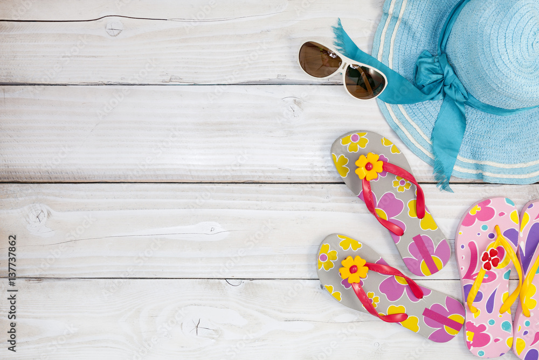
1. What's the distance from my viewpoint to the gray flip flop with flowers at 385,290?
~61.8 cm
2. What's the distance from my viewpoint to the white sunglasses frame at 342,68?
~57.5 cm
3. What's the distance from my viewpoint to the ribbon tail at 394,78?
~57.5 cm
